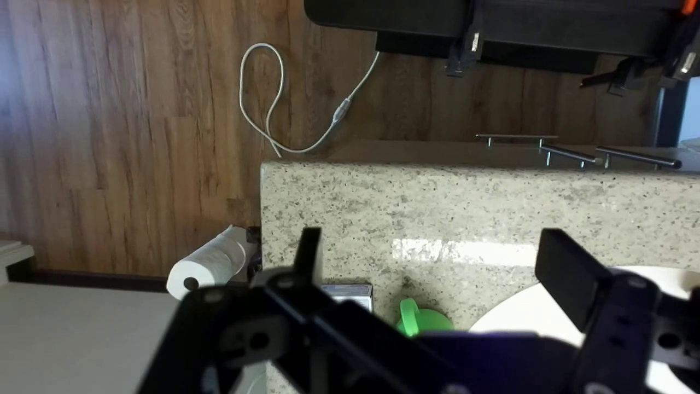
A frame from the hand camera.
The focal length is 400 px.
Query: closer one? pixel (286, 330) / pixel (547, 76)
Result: pixel (286, 330)
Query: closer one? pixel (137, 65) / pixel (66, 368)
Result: pixel (66, 368)
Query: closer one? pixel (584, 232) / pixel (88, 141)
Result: pixel (584, 232)
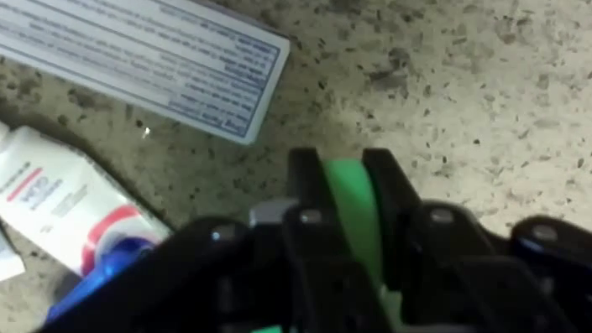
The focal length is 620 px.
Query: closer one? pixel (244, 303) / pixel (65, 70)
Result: pixel (244, 303)
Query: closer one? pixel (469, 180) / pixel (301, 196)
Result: pixel (301, 196)
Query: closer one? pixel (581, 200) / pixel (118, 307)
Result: pixel (118, 307)
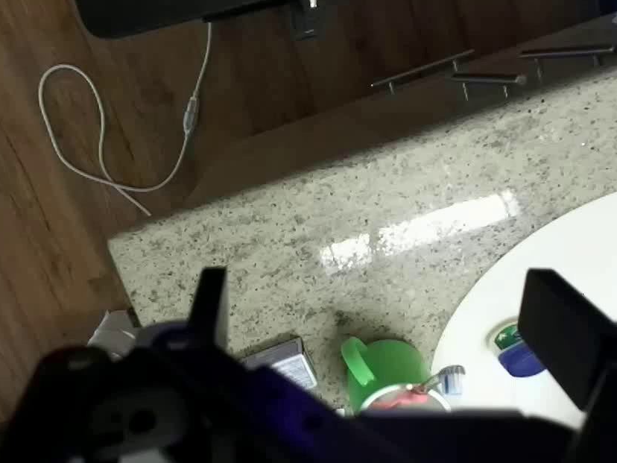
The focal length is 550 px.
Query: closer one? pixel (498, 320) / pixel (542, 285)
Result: pixel (542, 285)
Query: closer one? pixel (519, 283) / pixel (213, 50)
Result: pixel (519, 283)
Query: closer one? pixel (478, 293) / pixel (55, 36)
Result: pixel (478, 293)
